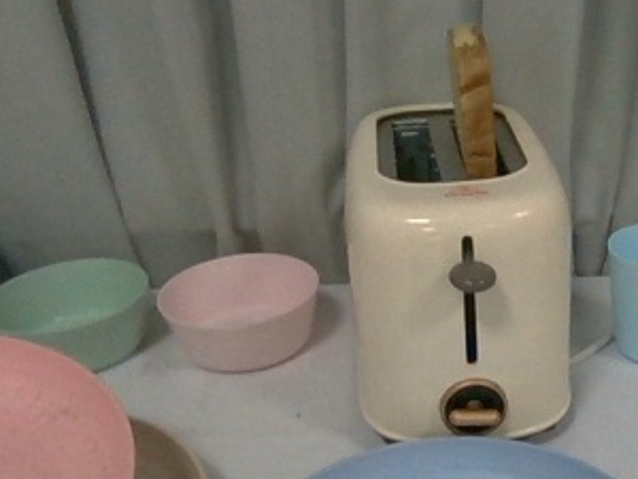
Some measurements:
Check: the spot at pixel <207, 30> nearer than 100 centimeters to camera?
yes
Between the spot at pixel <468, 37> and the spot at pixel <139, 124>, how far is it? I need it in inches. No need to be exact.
roughly 11 inches
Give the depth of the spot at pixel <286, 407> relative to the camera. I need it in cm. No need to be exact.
roughly 59 centimeters
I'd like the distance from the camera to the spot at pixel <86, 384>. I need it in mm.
roughly 474 millimeters
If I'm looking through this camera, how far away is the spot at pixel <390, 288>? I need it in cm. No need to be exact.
roughly 47 centimeters
